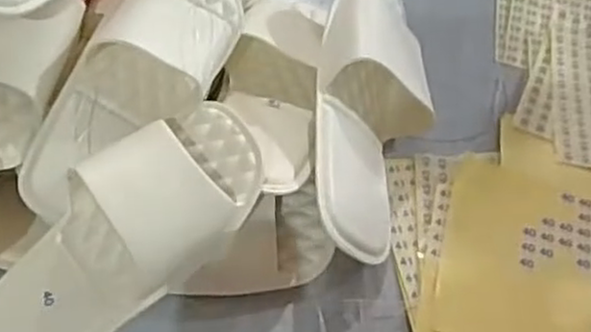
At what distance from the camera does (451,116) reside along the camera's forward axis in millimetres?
640

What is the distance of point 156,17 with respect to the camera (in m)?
0.514

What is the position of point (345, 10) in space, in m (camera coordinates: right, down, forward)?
(0.040, -0.127, 0.579)

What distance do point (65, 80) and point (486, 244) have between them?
1.132ft

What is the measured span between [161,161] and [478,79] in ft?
1.121

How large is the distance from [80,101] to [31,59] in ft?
0.156

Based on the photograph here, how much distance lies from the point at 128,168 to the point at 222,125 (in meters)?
0.077

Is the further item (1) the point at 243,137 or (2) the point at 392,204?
(2) the point at 392,204

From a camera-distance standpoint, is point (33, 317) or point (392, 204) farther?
point (392, 204)

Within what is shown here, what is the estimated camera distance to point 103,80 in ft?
1.704

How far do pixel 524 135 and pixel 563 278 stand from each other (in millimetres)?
137

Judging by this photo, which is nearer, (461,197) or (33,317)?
(33,317)

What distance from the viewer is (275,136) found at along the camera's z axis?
54.3 centimetres

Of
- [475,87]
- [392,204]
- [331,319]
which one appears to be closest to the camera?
[331,319]

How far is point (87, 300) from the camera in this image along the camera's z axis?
47.0 cm

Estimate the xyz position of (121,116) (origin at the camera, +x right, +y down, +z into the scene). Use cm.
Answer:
(-12.7, -3.6, 51.2)

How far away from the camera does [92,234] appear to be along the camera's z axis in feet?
1.569

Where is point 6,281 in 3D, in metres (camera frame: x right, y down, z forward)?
(-0.199, 0.079, 0.479)

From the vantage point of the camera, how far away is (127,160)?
0.457 metres

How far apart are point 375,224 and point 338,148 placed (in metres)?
0.064

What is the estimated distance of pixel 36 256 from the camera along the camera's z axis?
0.479 m

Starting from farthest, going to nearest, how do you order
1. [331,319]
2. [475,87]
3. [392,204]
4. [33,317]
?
[475,87] > [392,204] > [331,319] > [33,317]

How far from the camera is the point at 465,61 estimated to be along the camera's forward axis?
68.9cm
